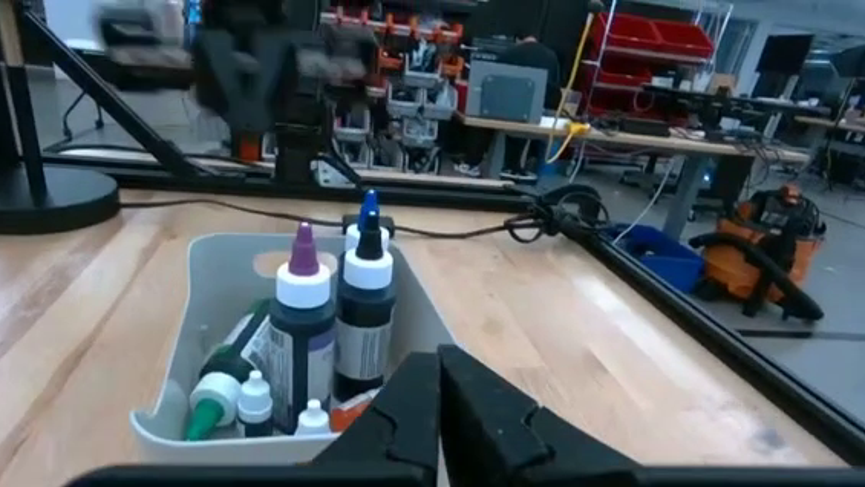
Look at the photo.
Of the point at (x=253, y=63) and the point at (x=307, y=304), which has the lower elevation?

The point at (x=307, y=304)

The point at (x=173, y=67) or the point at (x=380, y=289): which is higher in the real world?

The point at (x=173, y=67)

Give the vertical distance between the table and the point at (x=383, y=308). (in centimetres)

7.5 centimeters

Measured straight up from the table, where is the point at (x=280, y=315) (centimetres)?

8.0 centimeters

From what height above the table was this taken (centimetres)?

21.3 centimeters

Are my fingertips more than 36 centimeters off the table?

No

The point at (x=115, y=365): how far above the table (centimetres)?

0.0 centimeters

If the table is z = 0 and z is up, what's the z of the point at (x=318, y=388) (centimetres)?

3.6 centimeters

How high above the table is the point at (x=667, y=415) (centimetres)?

0.0 centimeters

